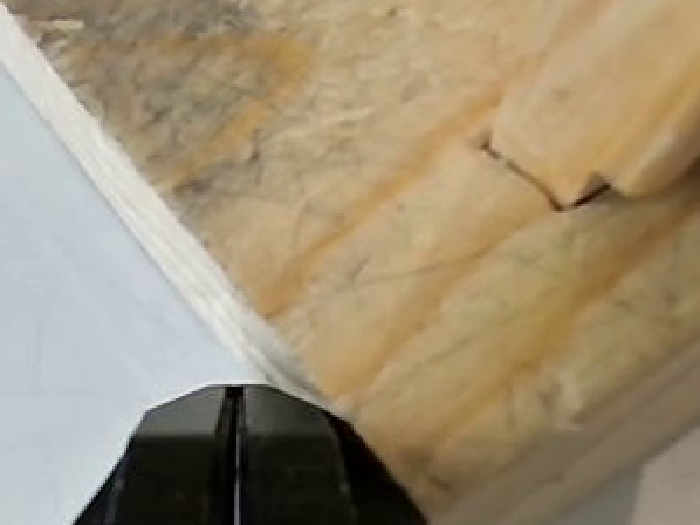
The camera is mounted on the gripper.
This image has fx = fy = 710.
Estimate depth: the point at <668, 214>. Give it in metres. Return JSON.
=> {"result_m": 0.093}
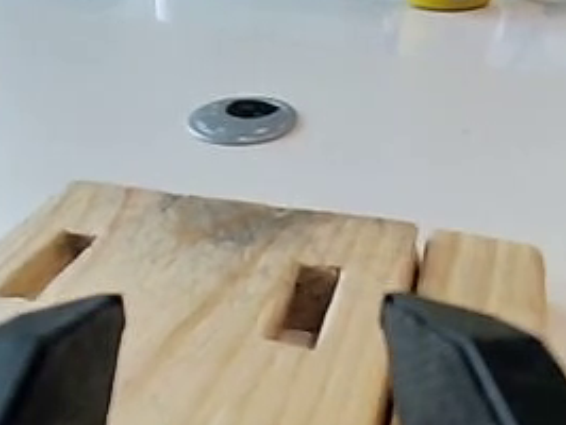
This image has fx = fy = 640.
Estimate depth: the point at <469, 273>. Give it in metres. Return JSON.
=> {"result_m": 0.191}
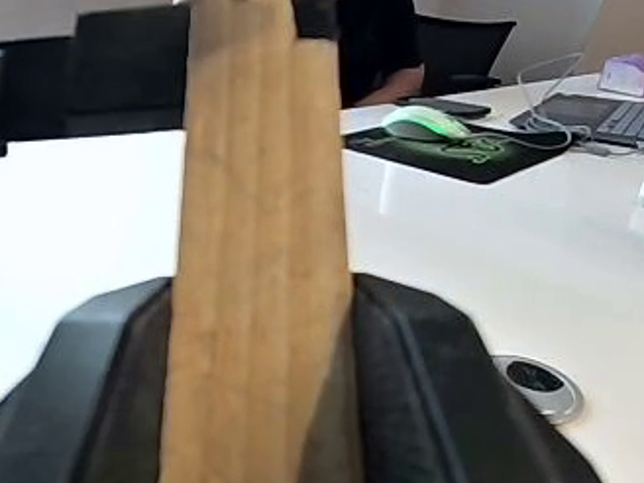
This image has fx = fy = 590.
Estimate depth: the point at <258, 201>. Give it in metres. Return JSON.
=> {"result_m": 0.098}
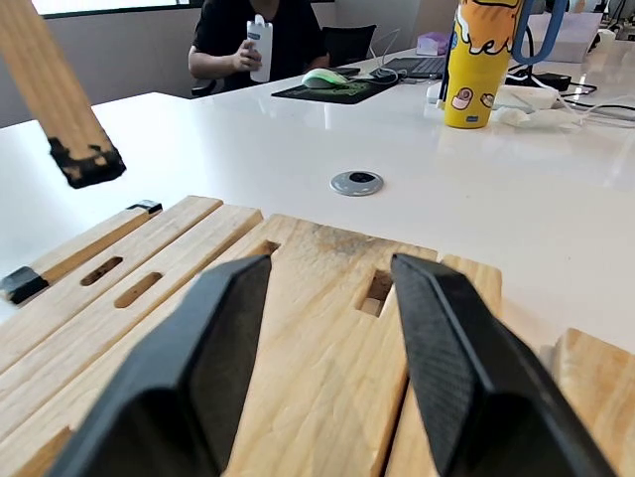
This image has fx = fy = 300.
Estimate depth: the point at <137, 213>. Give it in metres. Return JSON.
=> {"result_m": 0.281}
